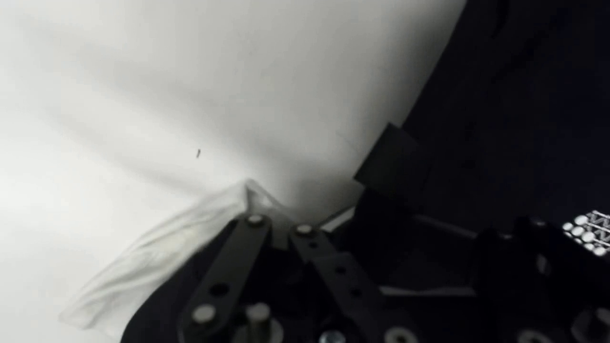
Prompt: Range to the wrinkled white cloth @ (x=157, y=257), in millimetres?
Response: 200

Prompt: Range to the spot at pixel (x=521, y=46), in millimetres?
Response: 168

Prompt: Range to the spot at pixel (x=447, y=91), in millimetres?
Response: 175

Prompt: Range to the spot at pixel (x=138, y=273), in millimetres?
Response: 204

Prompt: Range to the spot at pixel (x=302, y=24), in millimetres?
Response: 160

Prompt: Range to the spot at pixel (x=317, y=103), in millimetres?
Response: 176

